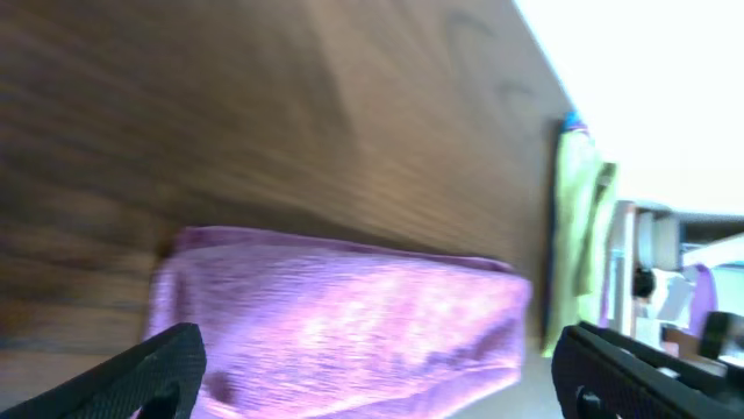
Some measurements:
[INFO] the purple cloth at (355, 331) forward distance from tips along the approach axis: 3 inches
